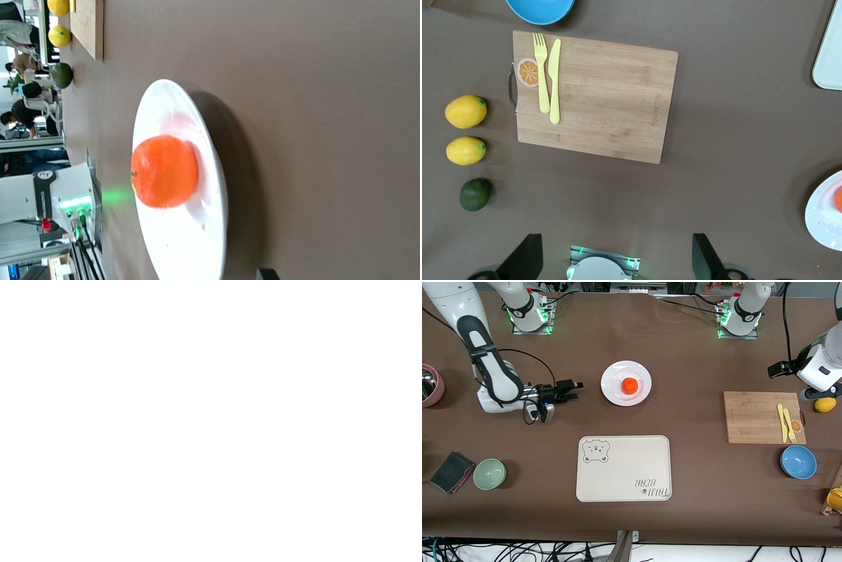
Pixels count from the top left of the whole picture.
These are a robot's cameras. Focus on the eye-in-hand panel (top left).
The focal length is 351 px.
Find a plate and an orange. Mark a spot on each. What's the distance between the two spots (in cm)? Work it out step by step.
Plate: pixel (182, 269), depth: about 34.7 cm
Orange: pixel (164, 170), depth: about 31.7 cm
Difference across the image: about 10.2 cm
Depth difference = 34.7 - 31.7 = 3.0 cm
Total distance = sqrt(difference across the image^2 + depth difference^2) = sqrt(10.2^2 + 3.0^2) = 10.6 cm
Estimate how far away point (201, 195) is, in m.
0.328
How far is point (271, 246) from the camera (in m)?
0.254
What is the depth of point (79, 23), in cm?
82.0
